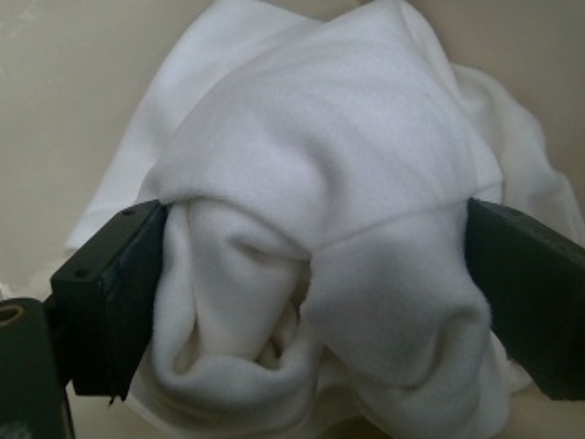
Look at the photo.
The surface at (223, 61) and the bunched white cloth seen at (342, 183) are 9cm apart.
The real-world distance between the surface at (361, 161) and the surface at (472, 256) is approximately 4cm.
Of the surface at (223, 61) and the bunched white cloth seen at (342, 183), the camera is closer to the bunched white cloth seen at (342, 183).
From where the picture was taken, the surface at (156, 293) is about 8cm away.
